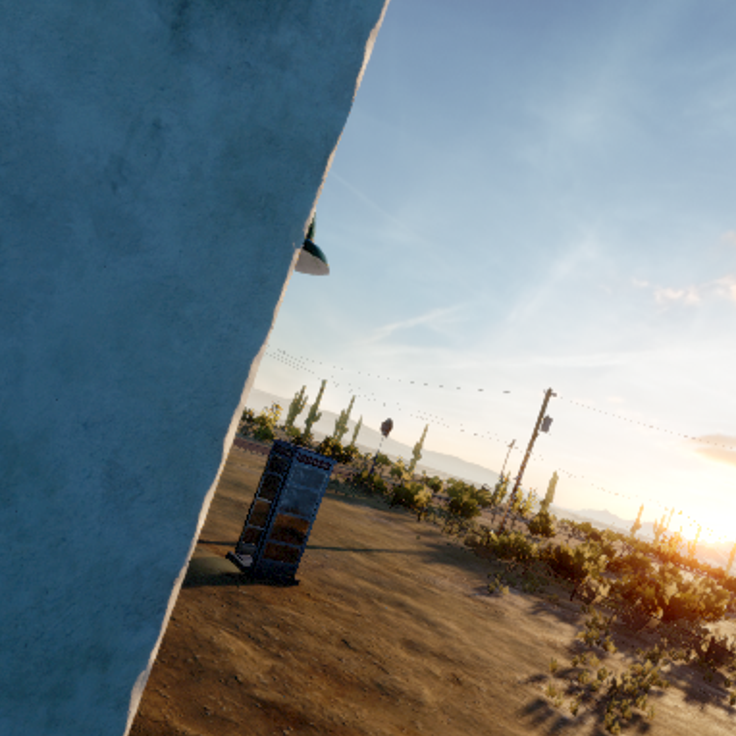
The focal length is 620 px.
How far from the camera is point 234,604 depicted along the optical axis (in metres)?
9.73

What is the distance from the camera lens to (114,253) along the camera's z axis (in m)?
1.59

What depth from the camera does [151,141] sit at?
163cm

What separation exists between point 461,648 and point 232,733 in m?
7.20

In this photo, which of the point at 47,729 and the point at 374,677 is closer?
the point at 47,729

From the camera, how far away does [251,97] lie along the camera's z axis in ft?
5.83

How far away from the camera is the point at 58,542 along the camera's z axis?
1.55 m

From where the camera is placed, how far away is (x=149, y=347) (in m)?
1.66

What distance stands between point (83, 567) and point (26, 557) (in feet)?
0.49

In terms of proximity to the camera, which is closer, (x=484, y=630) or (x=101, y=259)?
(x=101, y=259)

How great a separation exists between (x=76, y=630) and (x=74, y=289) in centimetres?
92

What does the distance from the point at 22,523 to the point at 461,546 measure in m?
28.6

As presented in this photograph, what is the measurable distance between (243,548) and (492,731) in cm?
626

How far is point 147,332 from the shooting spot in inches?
65.1

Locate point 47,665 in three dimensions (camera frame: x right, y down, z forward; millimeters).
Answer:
(-874, 812, 1554)

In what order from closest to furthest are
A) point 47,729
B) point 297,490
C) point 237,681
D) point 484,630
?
point 47,729
point 237,681
point 297,490
point 484,630

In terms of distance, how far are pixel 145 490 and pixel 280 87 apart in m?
1.20

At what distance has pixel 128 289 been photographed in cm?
162

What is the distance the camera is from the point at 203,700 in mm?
6286

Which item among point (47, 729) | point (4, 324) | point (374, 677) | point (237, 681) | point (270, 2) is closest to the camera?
point (4, 324)

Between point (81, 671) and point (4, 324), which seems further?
point (81, 671)

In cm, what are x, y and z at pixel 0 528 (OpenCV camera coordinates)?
(-93, 41, 147)

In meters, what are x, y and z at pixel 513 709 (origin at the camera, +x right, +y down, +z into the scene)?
(2.31, 5.52, 9.47)
